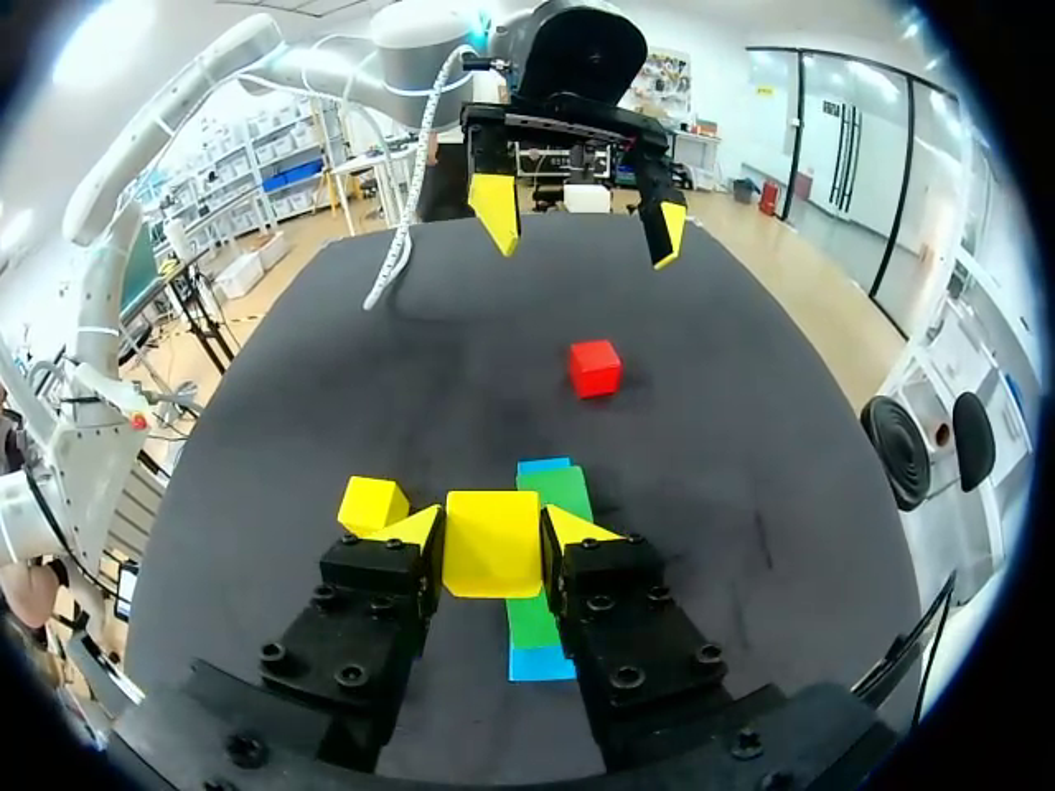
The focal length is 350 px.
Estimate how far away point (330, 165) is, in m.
3.128
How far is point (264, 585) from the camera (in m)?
0.160
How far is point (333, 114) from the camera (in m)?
2.815
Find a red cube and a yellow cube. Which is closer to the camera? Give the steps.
Red cube: at (595, 361), depth: about 24.3 cm
Yellow cube: at (492, 547), depth: about 9.6 cm
Compare the depths: 9.6 < 24.3
Closer to the camera: yellow cube
